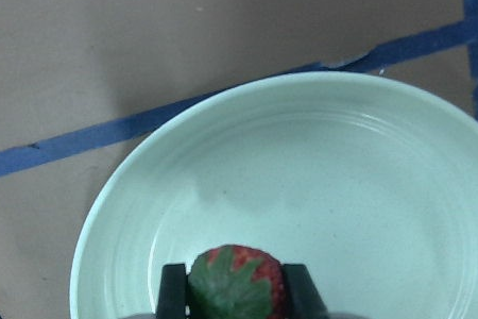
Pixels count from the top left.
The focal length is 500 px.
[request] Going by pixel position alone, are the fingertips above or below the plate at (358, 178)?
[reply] The fingertips appear below the plate at (358, 178) in the photo.
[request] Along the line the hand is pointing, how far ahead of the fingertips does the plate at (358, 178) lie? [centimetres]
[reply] Looking down the gripper's axis, the fingertips are behind the plate at (358, 178) by 5.7 cm.
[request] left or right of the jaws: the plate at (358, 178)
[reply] Relative to the gripper, the plate at (358, 178) is on the right.
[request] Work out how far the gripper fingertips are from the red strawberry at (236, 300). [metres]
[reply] Measured at the fingertips, my distance to the red strawberry at (236, 300) is 0.021 m.
